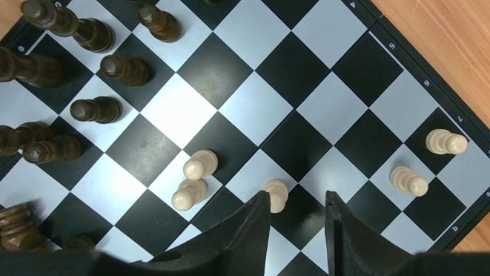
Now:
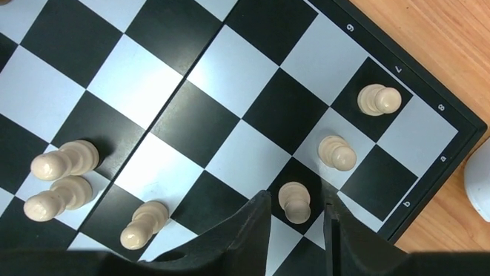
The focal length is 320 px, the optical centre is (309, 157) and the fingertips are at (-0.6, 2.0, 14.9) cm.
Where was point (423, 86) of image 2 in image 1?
[478, 134]
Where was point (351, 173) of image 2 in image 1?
[413, 199]
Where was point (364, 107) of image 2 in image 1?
[432, 147]
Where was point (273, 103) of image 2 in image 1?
[360, 136]
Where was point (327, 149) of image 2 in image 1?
[400, 177]
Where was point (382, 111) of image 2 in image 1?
[449, 152]
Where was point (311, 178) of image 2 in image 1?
[381, 199]
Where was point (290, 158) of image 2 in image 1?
[366, 181]
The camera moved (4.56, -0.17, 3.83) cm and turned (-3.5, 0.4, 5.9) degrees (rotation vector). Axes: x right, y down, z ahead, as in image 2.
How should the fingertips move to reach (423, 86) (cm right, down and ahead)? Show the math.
In image 1: (478, 134)
Lens distortion: small
With the camera's turn undone = (478, 134) rotated by (3.5, -0.4, -5.9) degrees = (472, 97)
Parallax in x = 472 − 423 = 49 px
Pixels from centre = 472 − 309 = 163 px
Depth = (focal length × move right − pixels from centre × move ahead) ÷ parallax = (320 × 4.56 − 163 × 3.83) ÷ 49 = (1459.2 − 624.29) ÷ 49 = 834.91 ÷ 49 = 17.0 cm
Right of the camera = (x − centre x) × depth ÷ focal length = (423 − 309) × 17.0 ÷ 320 = 6.1 cm
Down from the camera = (y − centre y) × depth ÷ focal length = (86 − 157) × 17.0 ÷ 320 = -3.8 cm
From the fingertips = (right, down, depth) − fingertips = (6.1, -3.8, 17.0) − (-0.6, 2.0, 14.9) = (6.7, -5.8, 2.1) cm
Would closing now pinch that exact spot? no
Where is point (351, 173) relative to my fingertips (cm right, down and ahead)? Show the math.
In image 1: (413, 199)
Lens distortion: small
With the camera's turn undone = (413, 199) rotated by (3.5, -0.4, -5.9) degrees = (413, 169)
Parallax in x = 413 − 351 = 62 px
Pixels from centre = 413 − 309 = 104 px
Depth = (focal length × move right − pixels from centre × move ahead) ÷ parallax = (320 × 4.56 − 104 × 3.83) ÷ 62 = (1459.2 − 398.32) ÷ 62 = 1060.88 ÷ 62 = 17.1 cm
Right of the camera = (x − centre x) × depth ÷ focal length = (351 − 309) × 17.1 ÷ 320 = 2.2 cm
Down from the camera = (y − centre y) × depth ÷ focal length = (173 − 157) × 17.1 ÷ 320 = 0.9 cm
From the fingertips = (right, down, depth) − fingertips = (2.2, 0.9, 17.1) − (-0.6, 2.0, 14.9) = (2.8, -1.1, 2.2) cm
Would closing now pinch that exact spot? no
